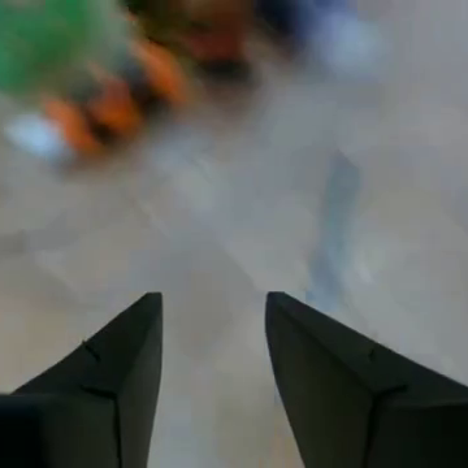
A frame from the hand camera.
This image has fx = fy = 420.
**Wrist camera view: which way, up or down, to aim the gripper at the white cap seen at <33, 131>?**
Up, in the image.

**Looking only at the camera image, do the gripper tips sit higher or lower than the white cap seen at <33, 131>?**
The gripper tips are lower in the camera image.

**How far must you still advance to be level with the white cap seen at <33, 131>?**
About 0.162 metres along the axis.

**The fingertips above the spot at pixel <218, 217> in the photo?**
No.

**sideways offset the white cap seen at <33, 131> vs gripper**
0.095 metres left or so.

